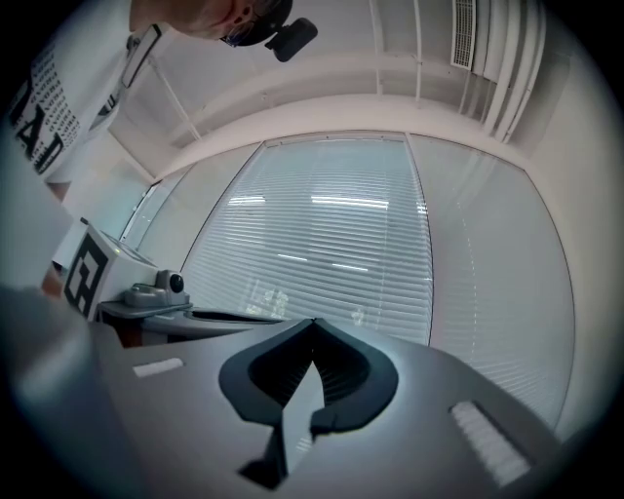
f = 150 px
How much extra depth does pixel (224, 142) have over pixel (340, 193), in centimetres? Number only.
70.3
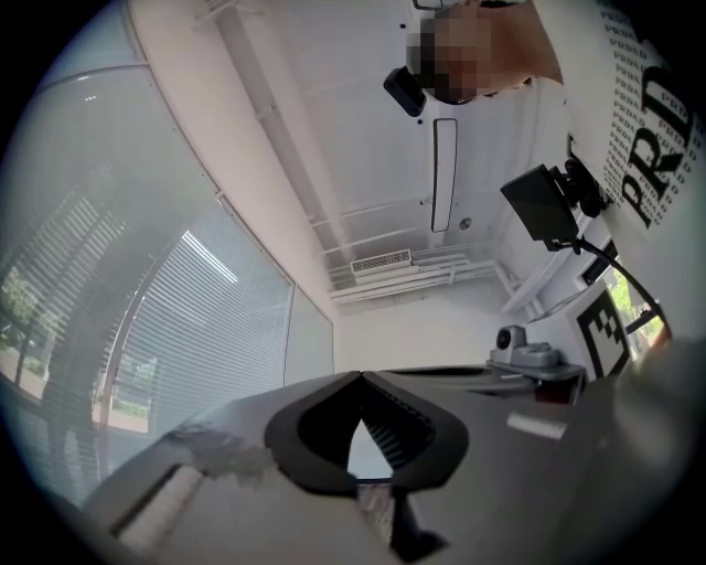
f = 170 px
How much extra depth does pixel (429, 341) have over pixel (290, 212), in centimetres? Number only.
55.9
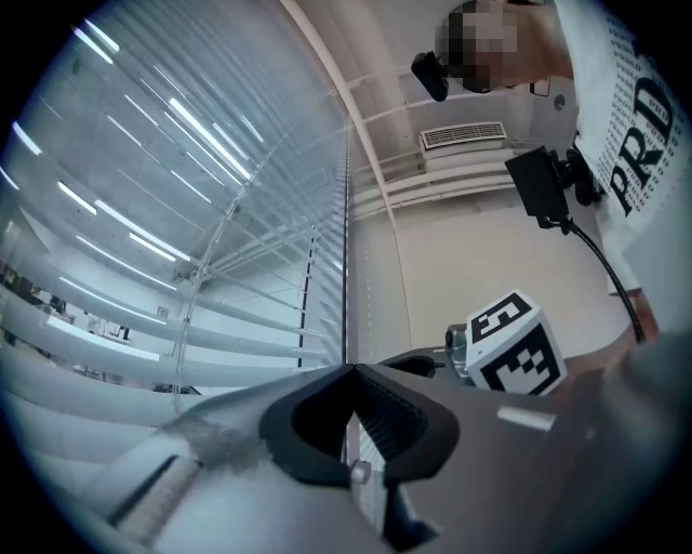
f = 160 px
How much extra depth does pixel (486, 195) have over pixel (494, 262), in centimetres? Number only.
32.0
